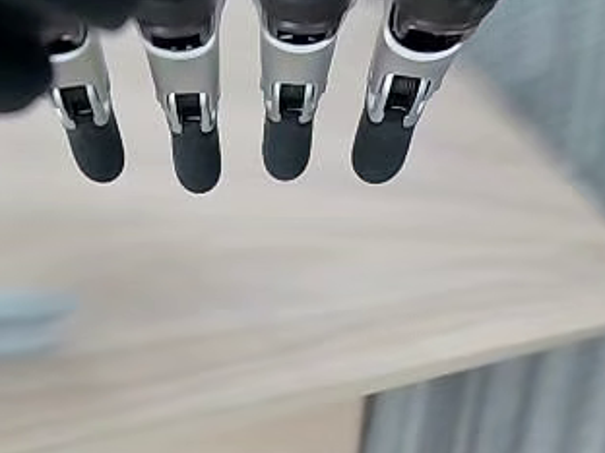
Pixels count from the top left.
range to pixel (200, 68) (mm) = 147
range to pixel (481, 39) (mm) = 753
range to pixel (101, 122) (mm) = 155
range to pixel (210, 140) (mm) = 171
range to pixel (198, 30) (mm) = 128
range to pixel (499, 10) (mm) = 744
